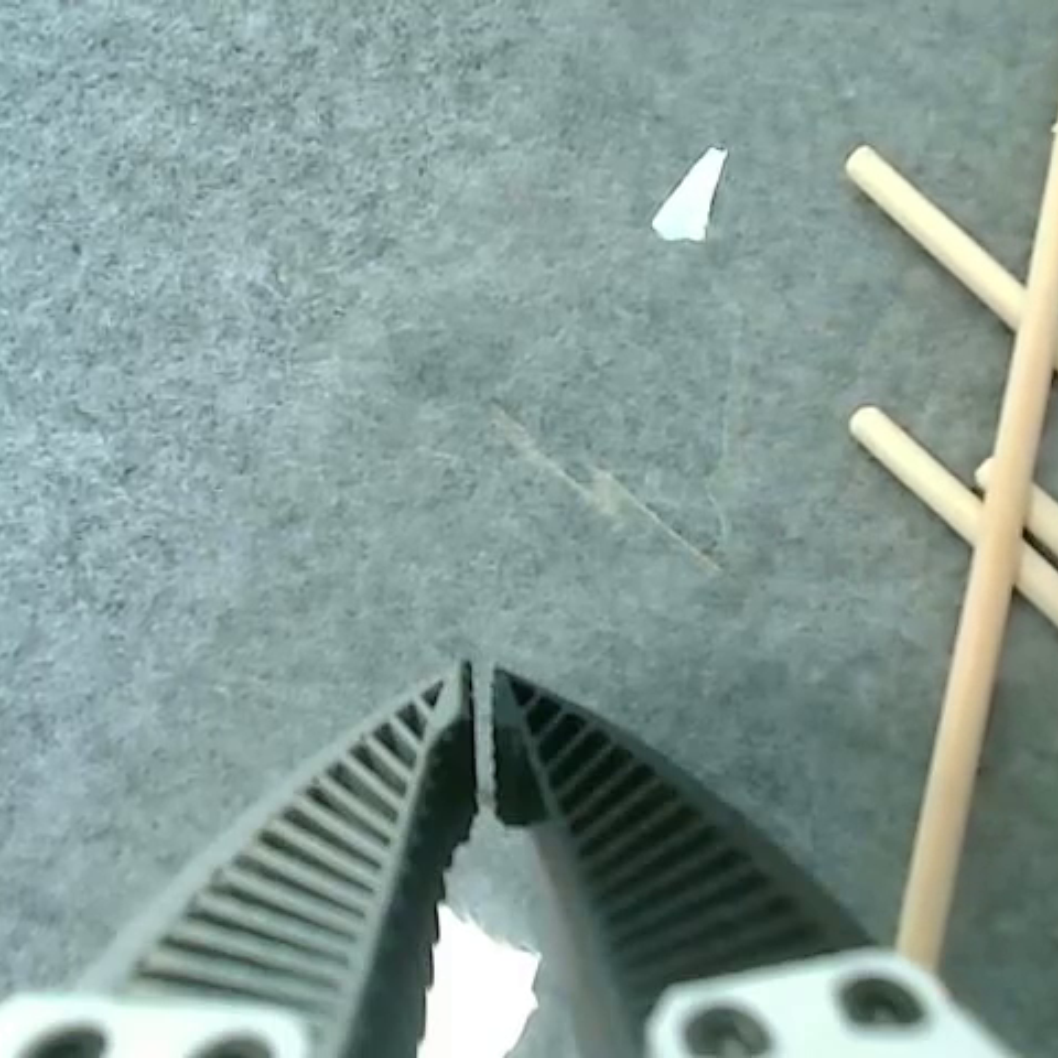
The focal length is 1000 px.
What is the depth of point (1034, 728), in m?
0.136
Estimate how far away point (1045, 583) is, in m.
0.133
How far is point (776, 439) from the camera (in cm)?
14.4
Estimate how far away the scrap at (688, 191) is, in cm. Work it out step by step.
Actual size ≈ 1.3 cm
Endpoints: (675, 240), (697, 159)
Size in the image = √((697 − 675)² + (240 − 159)²) = 84 px
Distance = focal length × actual size / size in the image = 1000 × 1.3 / 84 = 15.5 cm
